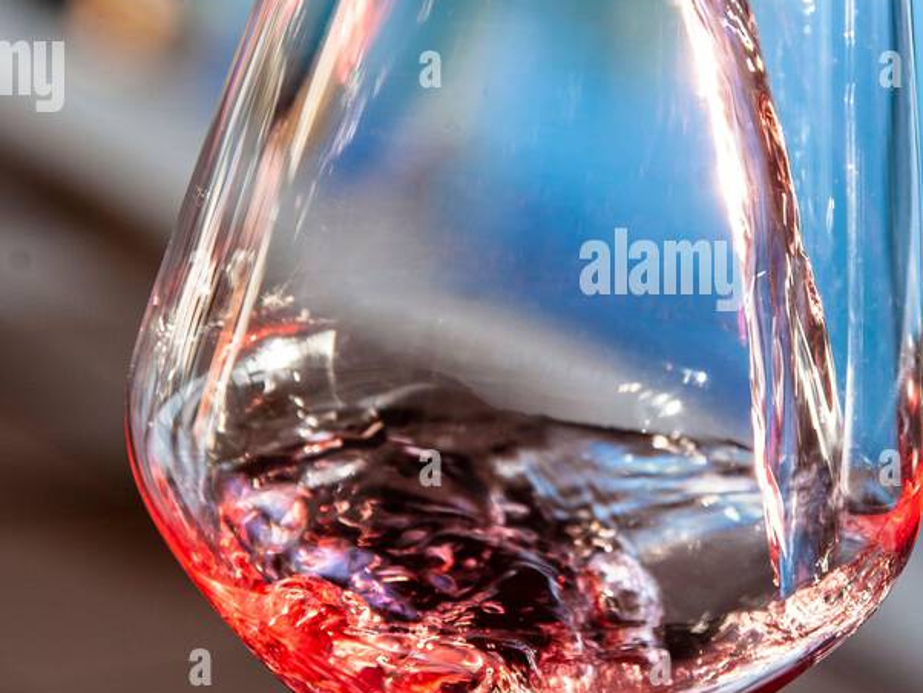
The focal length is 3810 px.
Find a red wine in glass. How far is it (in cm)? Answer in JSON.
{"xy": [502, 572], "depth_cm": 50.7}
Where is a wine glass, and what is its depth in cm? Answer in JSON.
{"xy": [535, 315], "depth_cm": 48.0}
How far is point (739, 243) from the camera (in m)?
0.479
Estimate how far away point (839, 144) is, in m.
0.481
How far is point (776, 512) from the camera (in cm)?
50.5
